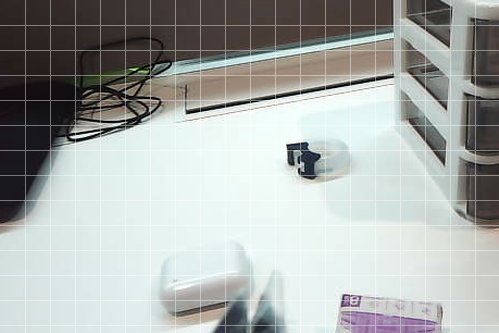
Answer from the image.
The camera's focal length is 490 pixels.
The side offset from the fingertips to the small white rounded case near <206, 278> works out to 5.0 cm to the left.
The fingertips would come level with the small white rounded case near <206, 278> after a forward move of 15.1 cm.
